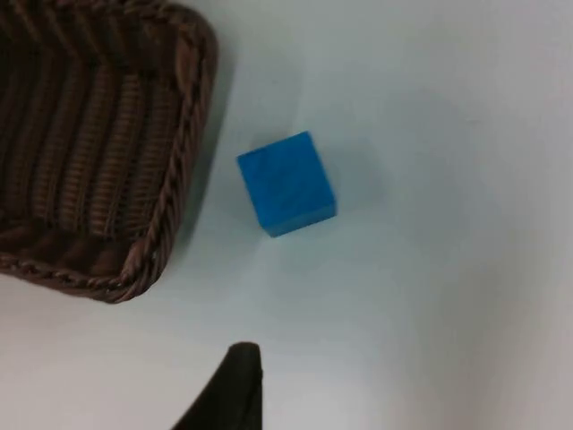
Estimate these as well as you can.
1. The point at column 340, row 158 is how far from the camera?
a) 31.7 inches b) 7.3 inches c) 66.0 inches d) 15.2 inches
d
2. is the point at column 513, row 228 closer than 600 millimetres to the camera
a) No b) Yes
b
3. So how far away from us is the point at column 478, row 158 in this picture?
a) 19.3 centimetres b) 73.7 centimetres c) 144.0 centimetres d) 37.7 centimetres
d
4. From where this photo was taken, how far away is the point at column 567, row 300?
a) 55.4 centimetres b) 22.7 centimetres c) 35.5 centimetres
c
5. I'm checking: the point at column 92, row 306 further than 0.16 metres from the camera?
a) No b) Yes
b
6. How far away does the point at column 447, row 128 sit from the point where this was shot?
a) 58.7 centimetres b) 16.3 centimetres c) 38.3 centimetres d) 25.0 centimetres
c
